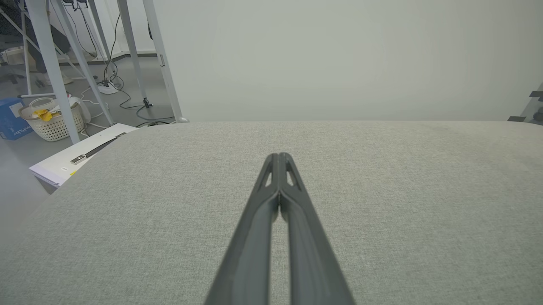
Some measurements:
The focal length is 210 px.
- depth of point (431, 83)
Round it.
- 57 centimeters
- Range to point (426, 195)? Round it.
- 25 centimeters
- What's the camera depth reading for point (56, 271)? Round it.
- 19 centimeters
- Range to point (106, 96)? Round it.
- 143 centimeters
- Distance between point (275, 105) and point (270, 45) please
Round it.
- 17 centimeters
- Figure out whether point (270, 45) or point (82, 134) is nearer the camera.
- Point (270, 45)
